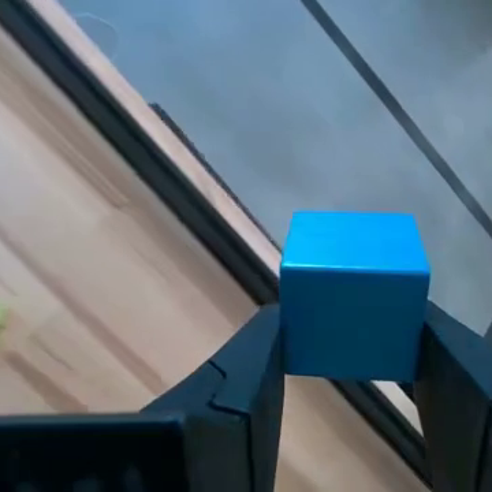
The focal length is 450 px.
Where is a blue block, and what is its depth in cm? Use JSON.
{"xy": [354, 265], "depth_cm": 8.8}
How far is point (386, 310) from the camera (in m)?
0.09
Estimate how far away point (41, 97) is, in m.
0.31
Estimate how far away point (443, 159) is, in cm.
191.0
